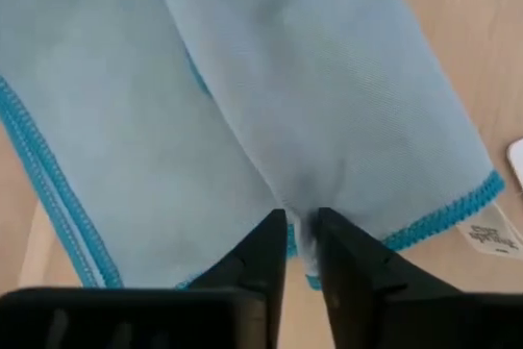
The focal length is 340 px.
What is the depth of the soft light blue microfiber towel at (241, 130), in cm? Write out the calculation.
Physical size: about 18.4 cm
Edge pixels: (7, 130), (475, 130)
Size in pixels = 475 - 7 = 468 px
Depth = focal length * physical size / size in pixels = 340 * 18.4 / 468 = 13.4 cm
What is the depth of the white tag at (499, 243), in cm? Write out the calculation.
Physical size: about 1.4 cm
Edge pixels: (487, 254), (516, 230)
Size in pixels = sqrt((516 - 487)^2 + (254 - 230)^2) = 38 px
Depth = focal length * physical size / size in pixels = 340 * 1.4 / 38 = 12.5 cm
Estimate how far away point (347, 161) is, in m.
0.121
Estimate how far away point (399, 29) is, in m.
0.121
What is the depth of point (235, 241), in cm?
13.8
